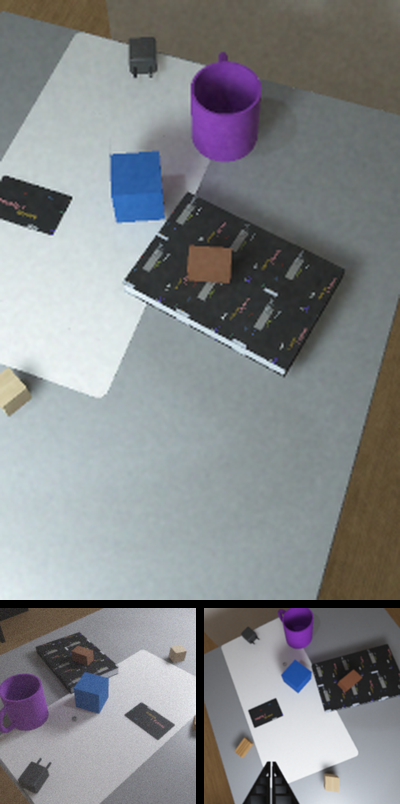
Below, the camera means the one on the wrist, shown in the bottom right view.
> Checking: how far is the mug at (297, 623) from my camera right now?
The mug at (297, 623) appears at a camera distance of 18.4 inches.
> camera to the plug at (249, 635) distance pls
The photo places the plug at (249, 635) at a depth of 17.9 inches.
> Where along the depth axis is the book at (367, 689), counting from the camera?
The distance between the lens and the book at (367, 689) is 16.8 inches.
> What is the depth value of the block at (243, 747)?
The distance from the camera to the block at (243, 747) is 16.1 inches.
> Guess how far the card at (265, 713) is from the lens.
The camera sees the card at (265, 713) at a depth of 17.3 inches.
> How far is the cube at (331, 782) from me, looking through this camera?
The cube at (331, 782) is at a depth of 15.1 inches.
